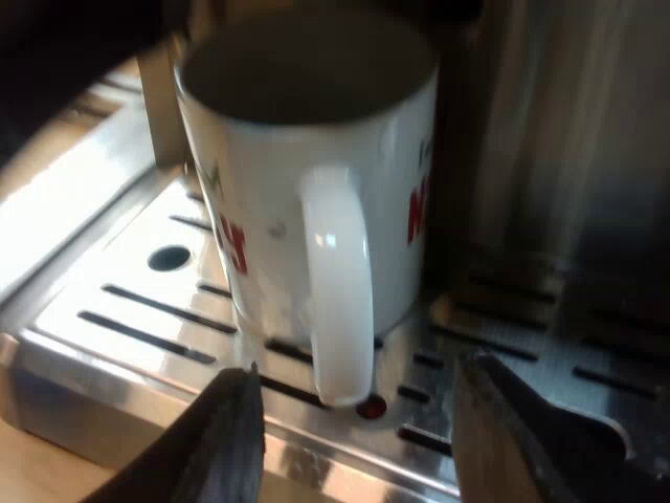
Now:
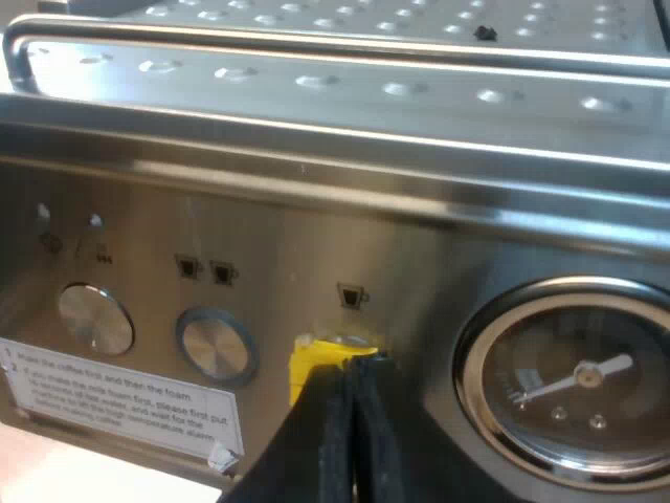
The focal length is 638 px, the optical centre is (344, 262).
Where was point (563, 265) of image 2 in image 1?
out of view
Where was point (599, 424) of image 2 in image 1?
out of view
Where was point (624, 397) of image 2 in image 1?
out of view
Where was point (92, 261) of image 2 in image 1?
out of view
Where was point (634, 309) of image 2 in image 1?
out of view
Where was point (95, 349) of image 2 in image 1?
out of view
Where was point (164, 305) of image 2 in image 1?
out of view
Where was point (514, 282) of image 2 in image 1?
out of view
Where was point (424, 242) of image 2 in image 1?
out of view
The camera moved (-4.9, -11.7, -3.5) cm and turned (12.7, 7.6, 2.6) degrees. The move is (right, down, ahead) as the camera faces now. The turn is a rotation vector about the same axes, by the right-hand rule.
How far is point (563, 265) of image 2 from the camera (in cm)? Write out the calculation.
Match in image 1: out of view, so can't triangulate
Depth ≈ 10.2 cm
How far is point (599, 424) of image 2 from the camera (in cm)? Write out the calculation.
Match in image 1: out of view, so can't triangulate
Depth ≈ 11.5 cm
